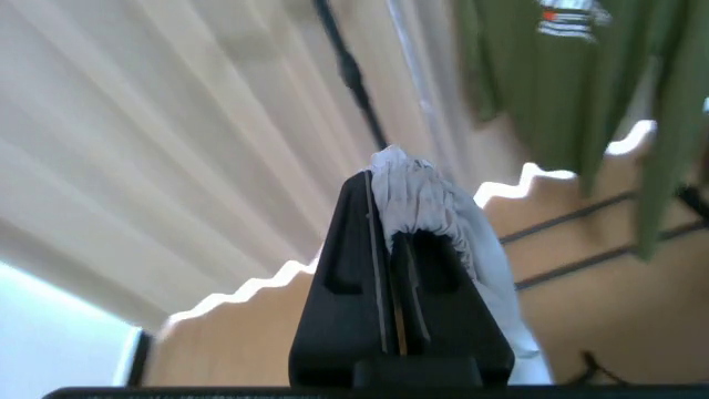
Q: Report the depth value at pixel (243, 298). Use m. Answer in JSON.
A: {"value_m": 1.45}
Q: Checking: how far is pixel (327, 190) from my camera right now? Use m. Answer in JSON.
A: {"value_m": 1.07}
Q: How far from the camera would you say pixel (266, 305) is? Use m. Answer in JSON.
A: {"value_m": 1.37}
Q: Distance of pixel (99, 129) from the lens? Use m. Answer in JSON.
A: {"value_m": 0.83}
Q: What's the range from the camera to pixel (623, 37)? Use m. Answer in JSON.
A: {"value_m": 0.50}
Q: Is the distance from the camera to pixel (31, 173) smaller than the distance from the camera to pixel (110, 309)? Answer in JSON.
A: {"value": true}
